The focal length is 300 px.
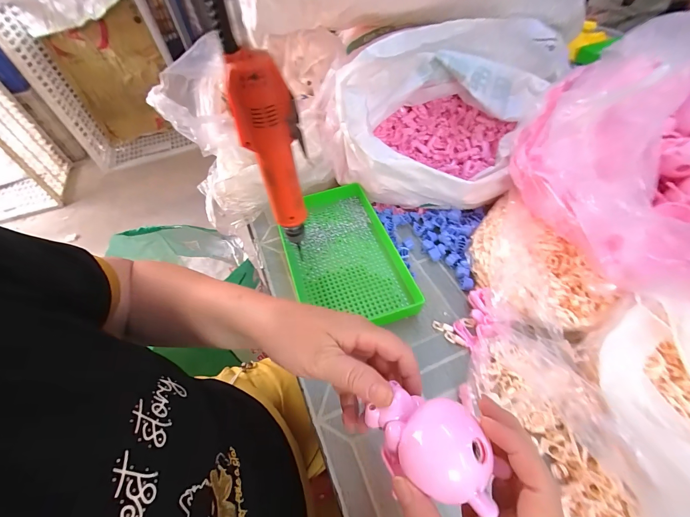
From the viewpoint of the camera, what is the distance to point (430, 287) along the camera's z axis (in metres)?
0.42

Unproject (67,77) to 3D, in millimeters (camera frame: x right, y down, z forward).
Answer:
(-1657, -1082, 1799)

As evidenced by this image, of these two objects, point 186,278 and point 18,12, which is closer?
point 186,278

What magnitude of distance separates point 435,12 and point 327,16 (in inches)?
7.83

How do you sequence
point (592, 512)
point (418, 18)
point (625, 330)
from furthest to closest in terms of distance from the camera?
1. point (418, 18)
2. point (625, 330)
3. point (592, 512)

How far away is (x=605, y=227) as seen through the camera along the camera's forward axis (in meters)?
0.30

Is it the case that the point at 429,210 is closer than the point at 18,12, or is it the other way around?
the point at 429,210

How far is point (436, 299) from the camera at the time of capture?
1.332ft

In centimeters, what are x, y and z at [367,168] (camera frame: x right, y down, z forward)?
(3.5, -14.0, 47.1)

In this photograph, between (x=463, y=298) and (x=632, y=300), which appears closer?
(x=632, y=300)

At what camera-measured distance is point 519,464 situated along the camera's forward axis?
0.17m

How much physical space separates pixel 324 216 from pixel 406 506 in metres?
0.39

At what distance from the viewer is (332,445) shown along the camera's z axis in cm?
31.5

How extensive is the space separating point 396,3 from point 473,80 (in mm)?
190

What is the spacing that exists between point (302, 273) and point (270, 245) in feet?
0.29

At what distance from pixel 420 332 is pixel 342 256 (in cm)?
15.2

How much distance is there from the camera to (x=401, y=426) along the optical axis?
207mm

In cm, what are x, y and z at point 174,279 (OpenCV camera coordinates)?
(-18.2, 2.2, 32.2)

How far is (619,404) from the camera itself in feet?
0.91

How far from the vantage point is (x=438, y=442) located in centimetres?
19.5

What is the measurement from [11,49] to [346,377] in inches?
84.92

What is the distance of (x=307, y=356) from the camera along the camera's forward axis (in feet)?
0.73

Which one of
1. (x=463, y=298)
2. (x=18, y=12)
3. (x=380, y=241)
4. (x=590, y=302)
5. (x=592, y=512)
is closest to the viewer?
(x=592, y=512)
